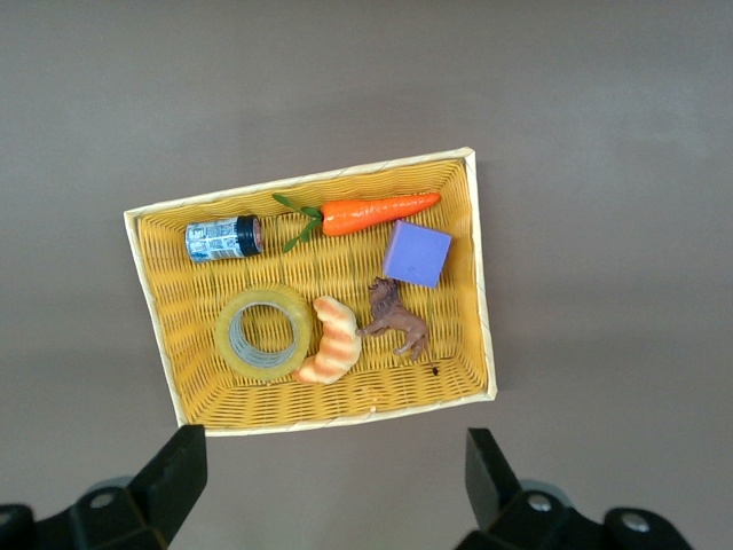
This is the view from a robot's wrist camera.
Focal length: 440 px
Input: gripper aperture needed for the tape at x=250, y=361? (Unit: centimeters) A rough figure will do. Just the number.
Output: 12
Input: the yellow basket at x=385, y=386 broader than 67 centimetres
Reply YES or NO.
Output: NO.
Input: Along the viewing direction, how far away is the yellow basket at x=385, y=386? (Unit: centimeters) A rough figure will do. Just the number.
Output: 55
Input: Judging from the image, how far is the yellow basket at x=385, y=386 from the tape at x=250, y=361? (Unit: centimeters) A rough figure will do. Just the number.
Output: 17
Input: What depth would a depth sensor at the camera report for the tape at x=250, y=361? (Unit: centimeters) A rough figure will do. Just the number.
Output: 53
